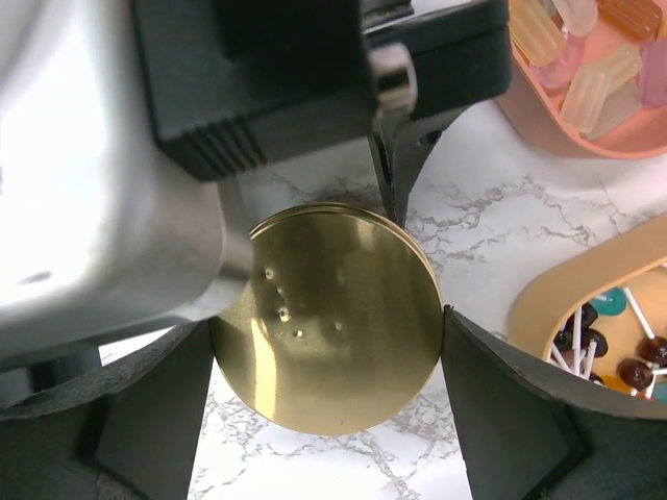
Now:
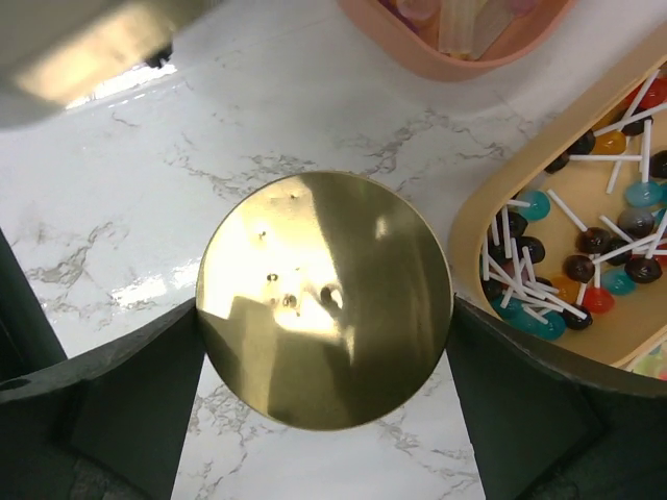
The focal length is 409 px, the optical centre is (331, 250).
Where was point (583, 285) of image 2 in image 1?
[634, 391]
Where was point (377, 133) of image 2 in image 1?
[469, 187]
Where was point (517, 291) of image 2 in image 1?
hidden
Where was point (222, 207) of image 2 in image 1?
hidden
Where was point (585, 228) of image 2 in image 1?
[652, 336]
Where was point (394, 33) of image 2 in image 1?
[529, 99]
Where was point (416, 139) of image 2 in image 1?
[506, 202]
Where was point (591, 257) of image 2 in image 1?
[650, 366]
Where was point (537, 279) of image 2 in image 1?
[591, 374]
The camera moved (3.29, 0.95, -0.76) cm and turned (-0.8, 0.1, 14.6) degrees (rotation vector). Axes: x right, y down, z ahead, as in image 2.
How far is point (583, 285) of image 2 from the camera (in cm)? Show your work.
Same point in image 1: (634, 391)
Lens distortion: small
Corrected for the turn = (634, 391) rotated by (0.8, -0.1, -14.6) degrees = (657, 304)
Parallax in x = 657 - 583 = 74 px
Pixels from centre = 657 - 331 = 326 px
Depth = (focal length · move right - pixels from centre · move ahead) / parallax = (409 · 3.29 - 326 · (-0.76)) / 74 = (1345.61 - (-247.76)) / 74 = 1593.37 / 74 = 21.5 cm
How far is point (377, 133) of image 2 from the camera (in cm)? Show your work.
Same point in image 1: (469, 187)
Lens distortion: small
Corrected for the turn = (469, 187) rotated by (0.8, -0.1, -14.6) degrees = (447, 148)
Parallax in x = 447 - 377 = 70 px
Pixels from centre = 447 - 331 = 116 px
Depth = (focal length · move right - pixels from centre · move ahead) / parallax = (409 · 3.29 - 116 · (-0.76)) / 70 = (1345.61 - (-88.16)) / 70 = 1433.77 / 70 = 20.5 cm
